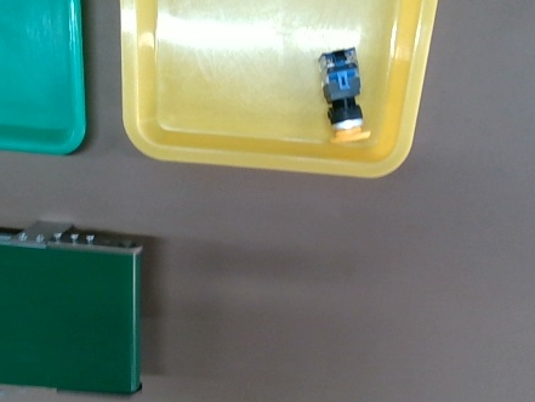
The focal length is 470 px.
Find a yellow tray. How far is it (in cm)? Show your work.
Pixel: (223, 44)
Opposite edges: (123, 72), (423, 72)
Size in the image = 423 - 123 = 300 px
Real size: about 26.4 cm
Depth = focal length * real size / size in the image = 470 * 26.4 / 300 = 41.4 cm
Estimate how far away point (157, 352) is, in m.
0.535
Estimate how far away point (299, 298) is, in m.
0.515
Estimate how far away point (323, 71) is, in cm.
41.7
